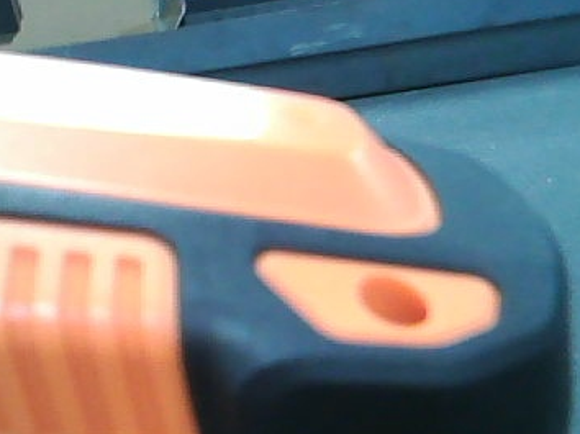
Ranking the spot at pixel (454,41) and the spot at pixel (441,415) by depth, the farther comes out as the spot at pixel (454,41).
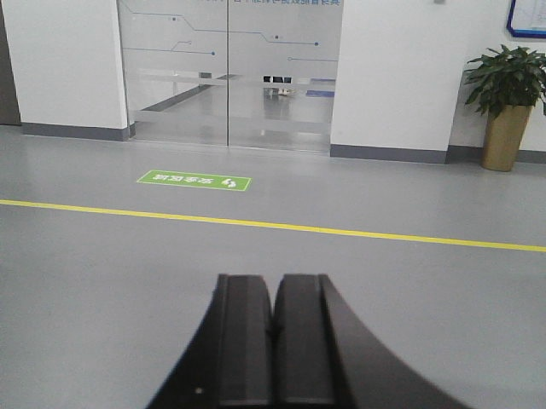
Ranking the spot at pixel (277,30) and the spot at pixel (118,305) by depth, the farther comes out as the spot at pixel (277,30).
